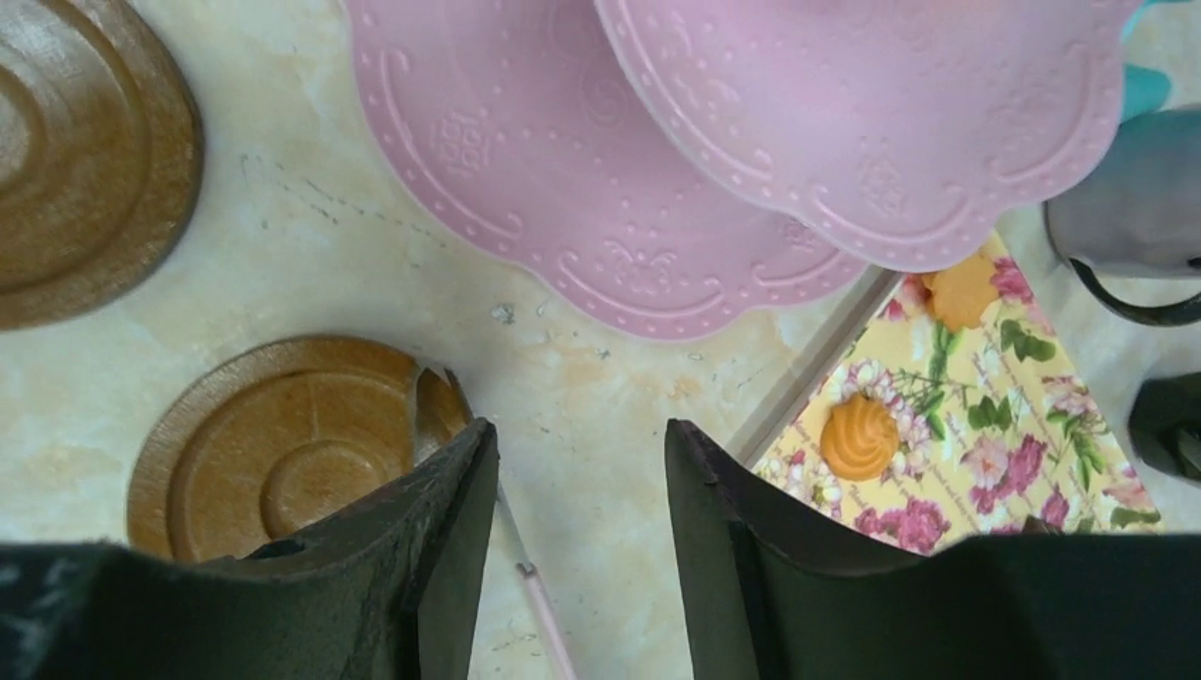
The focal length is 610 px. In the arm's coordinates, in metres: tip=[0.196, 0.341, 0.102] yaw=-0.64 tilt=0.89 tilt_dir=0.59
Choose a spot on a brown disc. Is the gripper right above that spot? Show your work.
Brown disc: at (293, 431)
Where the gripper would land: (496, 388)
Gap right in the picture: about -0.069 m
Gap up in the picture: about -0.010 m
Picture right, in the arm's axes = (cos(yaw), sin(yaw)) = (cos(-0.64), sin(-0.64)) = (0.802, -0.597)
Picture up, in the arm's axes = (-sin(yaw), cos(yaw)) = (0.597, 0.802)
Move = gap right * picture right + gap up * picture up = -0.069 * (0.802, -0.597) + (-0.010) * (0.597, 0.802) = (-0.061, 0.033) m
Target = tip + move = (0.196, 0.341) + (-0.061, 0.033) = (0.135, 0.374) m
Length of the move = sqrt((-0.061)^2 + 0.033^2) = 0.069 m
Lined up (within 0.02 m)? 0.069 >= 0.02, so no
